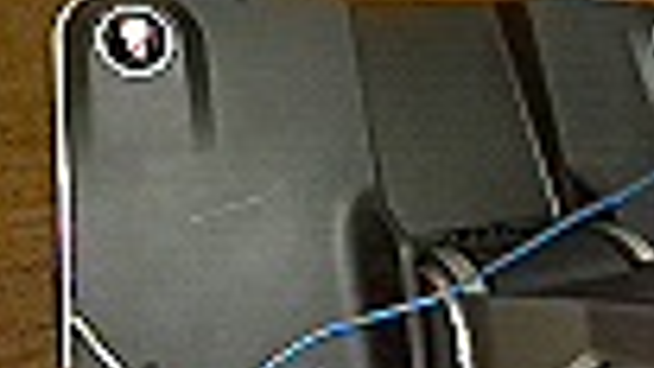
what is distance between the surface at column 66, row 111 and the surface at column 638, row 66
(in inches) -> 21.0 inches.
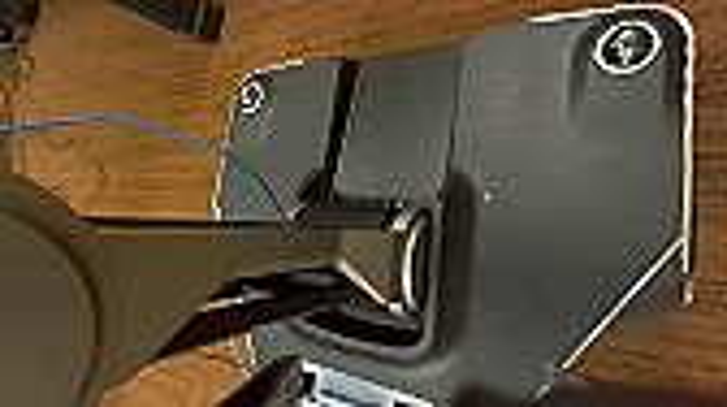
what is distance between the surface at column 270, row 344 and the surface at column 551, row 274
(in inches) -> 15.5 inches.
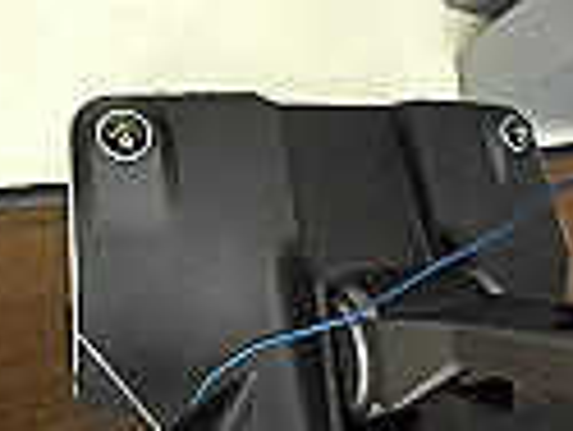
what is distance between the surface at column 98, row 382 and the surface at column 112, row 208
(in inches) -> 6.4 inches.
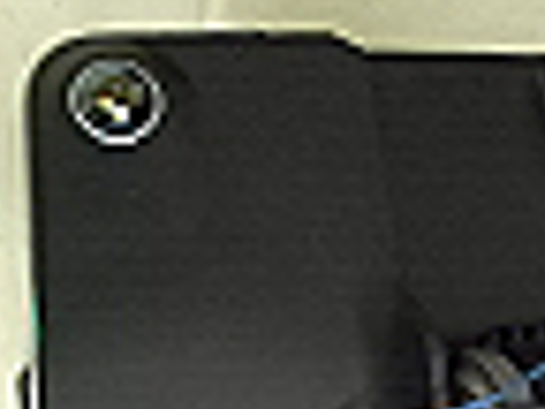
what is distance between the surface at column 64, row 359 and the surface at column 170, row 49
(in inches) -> 8.1 inches.
